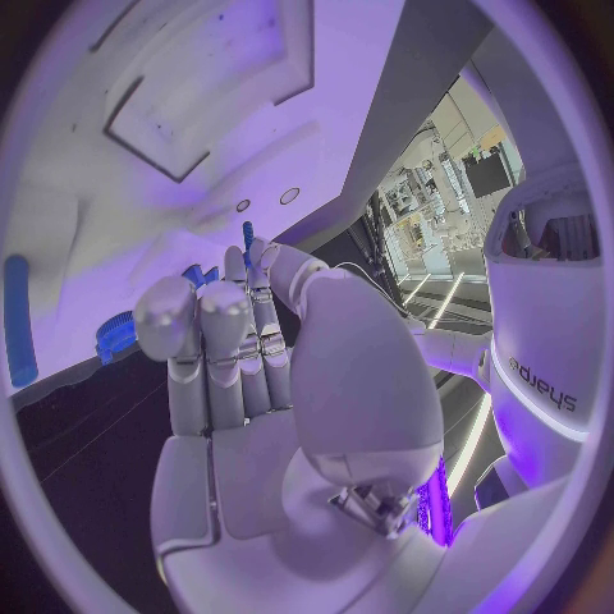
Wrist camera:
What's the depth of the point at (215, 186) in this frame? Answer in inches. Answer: 3.7 inches
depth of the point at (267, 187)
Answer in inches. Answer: 5.1 inches
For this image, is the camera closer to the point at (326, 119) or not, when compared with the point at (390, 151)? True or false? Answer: True
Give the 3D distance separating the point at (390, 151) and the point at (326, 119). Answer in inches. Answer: 6.6 inches
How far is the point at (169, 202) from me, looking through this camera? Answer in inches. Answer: 3.1 inches
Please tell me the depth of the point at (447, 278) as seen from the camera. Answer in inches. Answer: 130.9 inches
